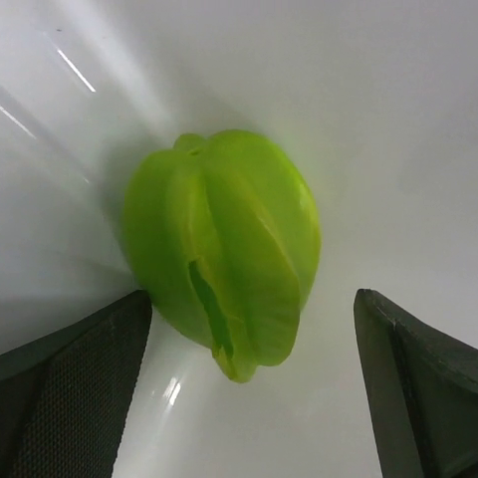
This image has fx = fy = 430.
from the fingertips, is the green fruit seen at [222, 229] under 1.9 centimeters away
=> no
